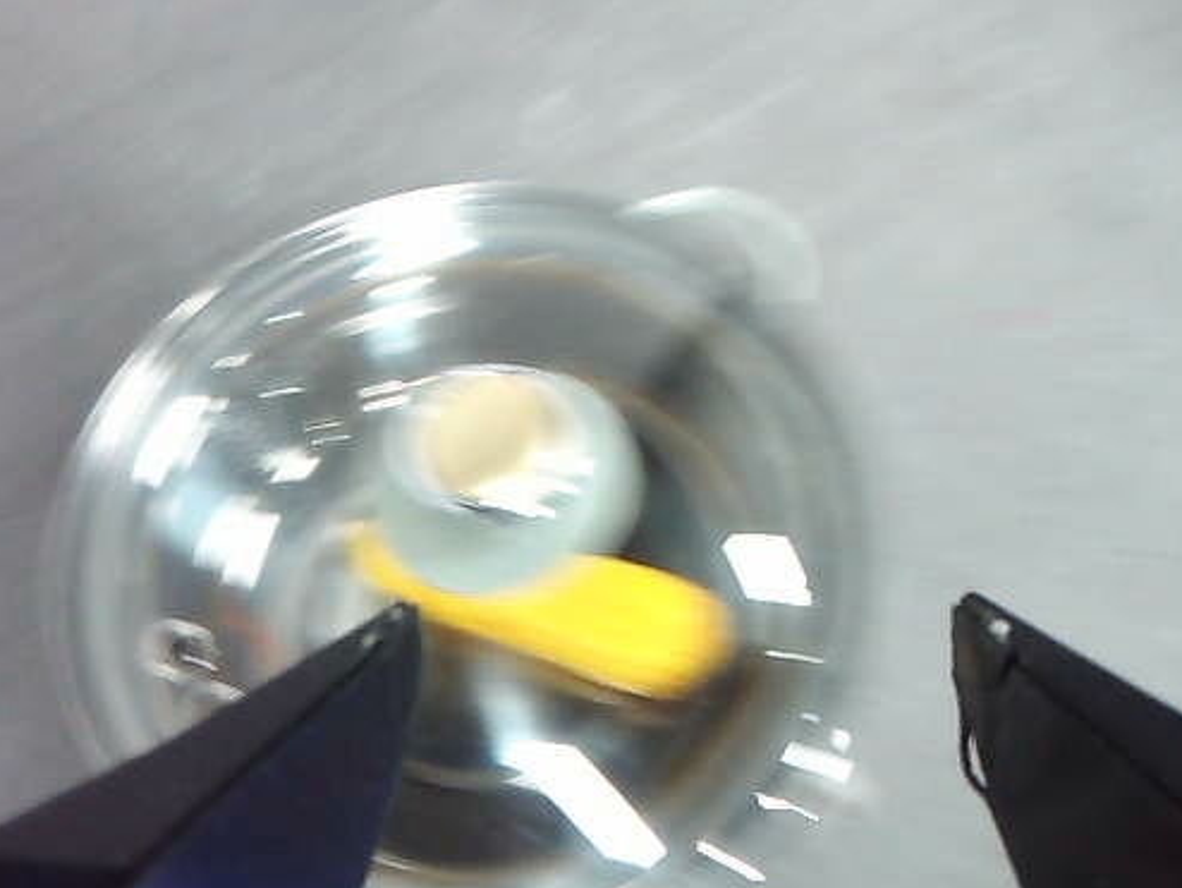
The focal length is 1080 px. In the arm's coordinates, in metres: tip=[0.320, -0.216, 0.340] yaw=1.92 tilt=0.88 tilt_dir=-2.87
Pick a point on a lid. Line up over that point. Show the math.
Lid: at (455, 558)
Spot straight below the gripper: (625, 861)
Offset right in the image ≈ -0.050 m
Offset up in the image ≈ 0.073 m
Image right, in the arm's axes = (cos(yaw), sin(yaw)) = (cos(1.92), sin(1.92)) = (-0.342, 0.940)
Image up, in the arm's axes = (-sin(yaw), cos(yaw)) = (-0.940, -0.342)
Move = offset right × image right + offset up × image up = -0.050 × (-0.342, 0.940) + 0.073 × (-0.940, -0.342) = (-0.052, -0.072) m
Target = tip + move = (0.320, -0.216) + (-0.052, -0.072) = (0.268, -0.288) m
Length of the move = √((-0.052)² + (-0.072)²) = 0.089 m
Already lined up (within 0.02 m)? 0.089 ≥ 0.02, so no
